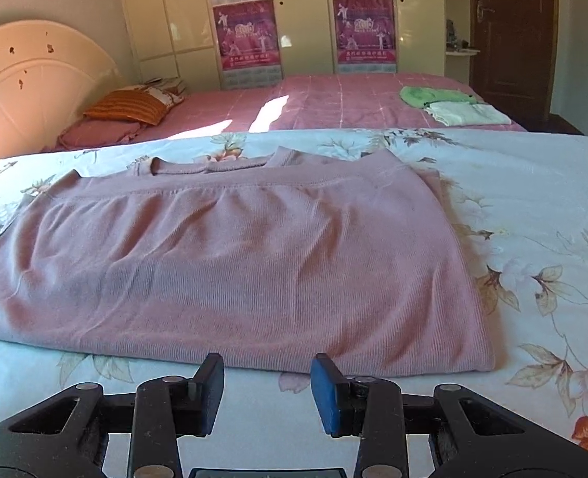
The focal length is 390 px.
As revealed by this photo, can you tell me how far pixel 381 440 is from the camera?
0.221 ft

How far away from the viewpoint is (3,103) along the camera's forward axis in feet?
3.829

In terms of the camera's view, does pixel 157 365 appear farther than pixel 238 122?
No

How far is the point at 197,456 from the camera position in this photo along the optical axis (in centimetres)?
18.1

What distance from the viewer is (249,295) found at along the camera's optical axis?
0.919 ft

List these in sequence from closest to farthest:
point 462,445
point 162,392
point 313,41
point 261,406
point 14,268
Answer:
point 462,445 < point 162,392 < point 261,406 < point 14,268 < point 313,41

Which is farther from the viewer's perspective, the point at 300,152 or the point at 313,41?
the point at 313,41

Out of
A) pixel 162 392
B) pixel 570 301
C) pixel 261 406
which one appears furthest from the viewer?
pixel 570 301

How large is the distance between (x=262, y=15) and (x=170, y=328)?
2.442 metres

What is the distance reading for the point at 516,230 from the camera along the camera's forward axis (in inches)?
12.64

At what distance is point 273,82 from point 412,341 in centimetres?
248.5

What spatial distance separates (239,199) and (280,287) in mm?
124

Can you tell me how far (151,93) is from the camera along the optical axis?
5.864ft

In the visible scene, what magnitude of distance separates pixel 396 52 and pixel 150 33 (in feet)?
5.310

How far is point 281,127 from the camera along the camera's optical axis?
123.5 centimetres

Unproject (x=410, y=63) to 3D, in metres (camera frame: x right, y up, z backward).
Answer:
(0.778, 1.168, -2.319)

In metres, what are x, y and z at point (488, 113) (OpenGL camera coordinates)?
(0.737, 0.483, -1.288)

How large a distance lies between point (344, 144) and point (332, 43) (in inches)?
83.99

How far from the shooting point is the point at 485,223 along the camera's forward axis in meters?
0.335

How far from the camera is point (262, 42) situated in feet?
7.522

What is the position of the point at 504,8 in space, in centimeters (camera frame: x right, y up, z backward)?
(166.3, 183.2, -233.0)

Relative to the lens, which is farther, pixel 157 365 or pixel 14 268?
pixel 14 268

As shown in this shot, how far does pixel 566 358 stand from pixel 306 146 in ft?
1.260
